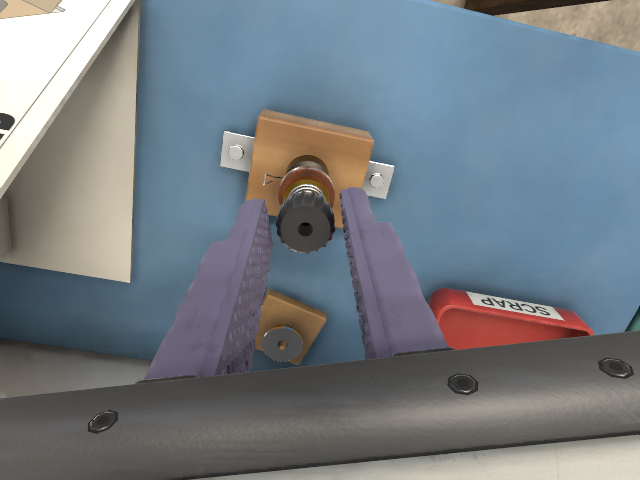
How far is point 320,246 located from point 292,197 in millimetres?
25

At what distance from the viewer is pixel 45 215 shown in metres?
0.304

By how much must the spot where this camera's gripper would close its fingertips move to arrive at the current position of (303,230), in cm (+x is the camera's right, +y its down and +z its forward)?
(-0.1, 0.6, -0.6)

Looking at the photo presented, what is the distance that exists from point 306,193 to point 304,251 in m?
0.026

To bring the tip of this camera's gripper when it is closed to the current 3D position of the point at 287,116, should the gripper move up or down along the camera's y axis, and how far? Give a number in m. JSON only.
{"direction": "up", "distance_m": 0.065}

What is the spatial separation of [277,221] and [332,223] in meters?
0.024

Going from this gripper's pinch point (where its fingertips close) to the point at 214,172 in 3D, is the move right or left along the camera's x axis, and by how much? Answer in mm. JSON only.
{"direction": "left", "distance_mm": 64}

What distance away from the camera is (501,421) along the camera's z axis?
0.208 feet

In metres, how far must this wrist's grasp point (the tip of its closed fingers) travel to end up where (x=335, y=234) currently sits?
0.110

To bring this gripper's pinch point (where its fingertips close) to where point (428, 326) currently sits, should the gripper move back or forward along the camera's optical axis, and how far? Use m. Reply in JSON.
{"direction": "back", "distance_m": 0.106}

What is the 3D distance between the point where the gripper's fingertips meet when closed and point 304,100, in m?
0.105

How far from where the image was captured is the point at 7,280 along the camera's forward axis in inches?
12.90

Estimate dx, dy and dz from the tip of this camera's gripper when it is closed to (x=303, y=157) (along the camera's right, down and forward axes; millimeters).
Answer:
(-3, -38, 51)

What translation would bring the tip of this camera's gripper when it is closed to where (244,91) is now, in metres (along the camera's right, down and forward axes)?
(-0.040, -0.082, 0.068)

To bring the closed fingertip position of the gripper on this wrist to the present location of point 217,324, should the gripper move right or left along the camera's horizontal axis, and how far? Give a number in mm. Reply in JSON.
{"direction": "left", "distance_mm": 20}

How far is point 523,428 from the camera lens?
6.2 cm

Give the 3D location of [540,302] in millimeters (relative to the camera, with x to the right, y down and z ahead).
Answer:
(171, 48, 343)

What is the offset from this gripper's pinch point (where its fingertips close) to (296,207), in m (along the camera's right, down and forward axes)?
(-0.003, -0.003, -0.017)

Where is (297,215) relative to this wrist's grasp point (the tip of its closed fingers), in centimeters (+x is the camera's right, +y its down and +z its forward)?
(-0.3, 0.0, -1.5)

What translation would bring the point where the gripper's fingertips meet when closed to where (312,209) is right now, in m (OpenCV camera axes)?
(0.003, -0.003, -0.017)
